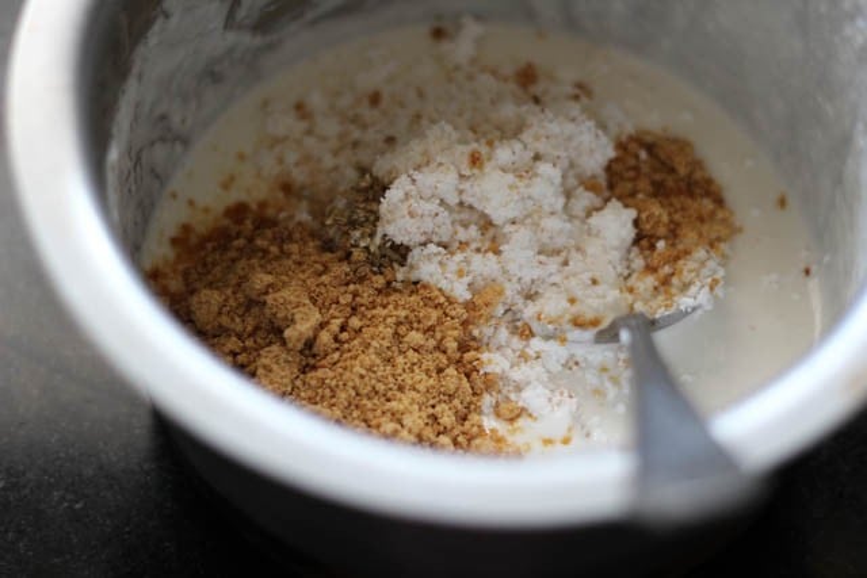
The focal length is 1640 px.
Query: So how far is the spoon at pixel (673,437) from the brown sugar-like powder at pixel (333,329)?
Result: roughly 4.1 inches
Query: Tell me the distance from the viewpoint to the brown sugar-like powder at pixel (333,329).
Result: roughly 15.6 inches
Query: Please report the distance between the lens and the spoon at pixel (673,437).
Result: roughly 12.7 inches
